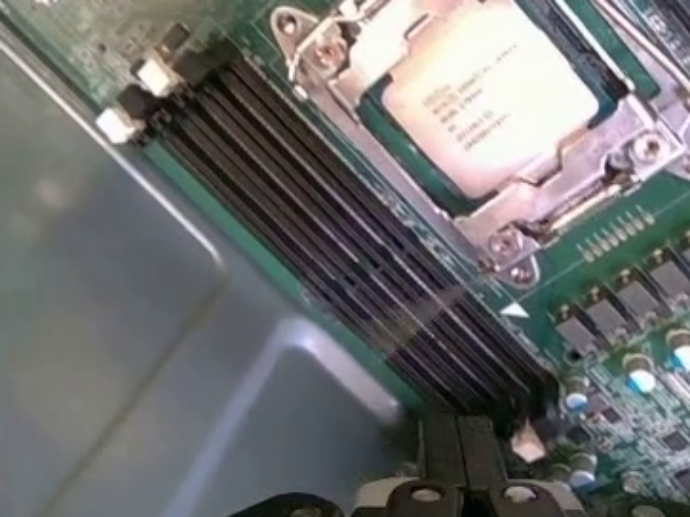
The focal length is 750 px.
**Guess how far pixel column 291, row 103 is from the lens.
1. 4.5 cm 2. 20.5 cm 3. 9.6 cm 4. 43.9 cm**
2. 20.5 cm

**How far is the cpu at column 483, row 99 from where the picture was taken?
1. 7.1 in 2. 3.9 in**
1. 7.1 in

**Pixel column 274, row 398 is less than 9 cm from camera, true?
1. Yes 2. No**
2. No

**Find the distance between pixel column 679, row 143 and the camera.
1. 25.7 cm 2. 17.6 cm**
2. 17.6 cm

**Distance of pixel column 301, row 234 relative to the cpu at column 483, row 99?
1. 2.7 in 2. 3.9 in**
1. 2.7 in

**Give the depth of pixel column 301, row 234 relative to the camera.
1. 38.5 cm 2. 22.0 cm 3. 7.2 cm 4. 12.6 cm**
2. 22.0 cm

